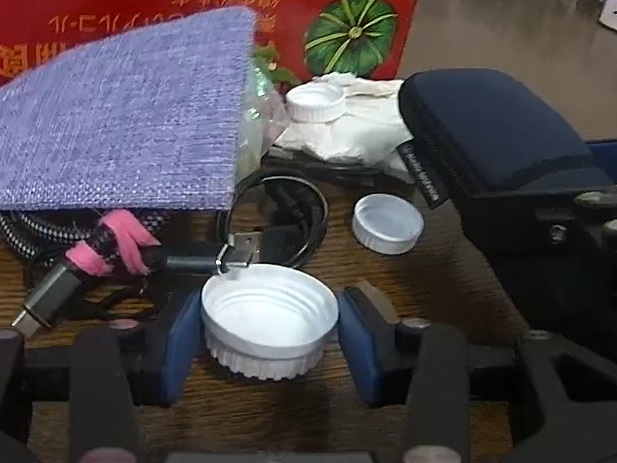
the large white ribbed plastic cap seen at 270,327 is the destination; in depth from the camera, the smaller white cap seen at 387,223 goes closer
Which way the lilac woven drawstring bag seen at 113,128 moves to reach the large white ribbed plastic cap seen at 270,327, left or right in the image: right.
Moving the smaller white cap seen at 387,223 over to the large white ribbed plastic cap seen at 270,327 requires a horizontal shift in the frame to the left.
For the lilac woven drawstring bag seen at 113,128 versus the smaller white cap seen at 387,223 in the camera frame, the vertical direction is up.
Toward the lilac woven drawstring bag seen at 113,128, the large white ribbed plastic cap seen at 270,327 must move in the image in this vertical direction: up.
